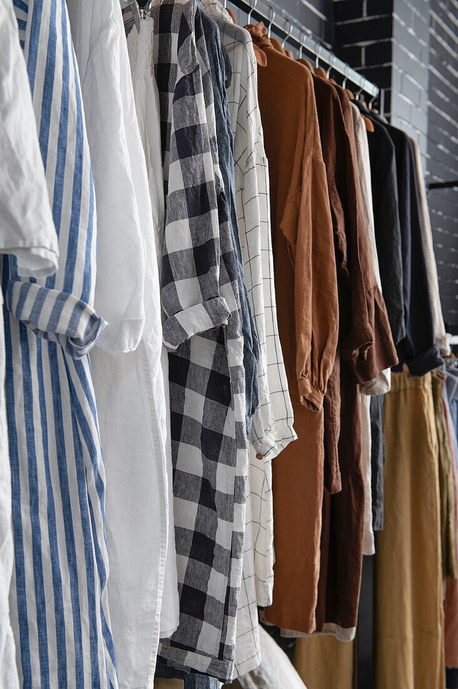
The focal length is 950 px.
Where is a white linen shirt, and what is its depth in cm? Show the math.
Position in the image: (383, 376)
Opposite edges: (352, 103), (369, 555)
Span in pixels = √((369 - 352)² + (555 - 103)²) = 452 px
Actual span ≈ 101.4 cm
Distance from the camera = focal length · actual span / span in pixels = 950 · 101.4 / 452 = 213.1 cm
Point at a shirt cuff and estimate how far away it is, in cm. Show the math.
Position in the image: (55, 316)
Opposite edges: (6, 289), (97, 339)
Span in pixels = √((97 - 6)² + (339 - 289)²) = 104 px
Actual span ≈ 12.9 cm
Distance from the camera = focal length · actual span / span in pixels = 950 · 12.9 / 104 = 117.8 cm
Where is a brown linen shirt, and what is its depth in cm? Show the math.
Position in the image: (296, 322)
Opposite edges: (259, 24), (305, 627)
Span in pixels = √((305 - 259)² + (627 - 24)²) = 605 px
Actual span ≈ 120.4 cm
Distance from the camera = focal length · actual span / span in pixels = 950 · 120.4 / 605 = 189.1 cm
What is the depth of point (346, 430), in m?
2.069
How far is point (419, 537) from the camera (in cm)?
262.9
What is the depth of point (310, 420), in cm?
192.1
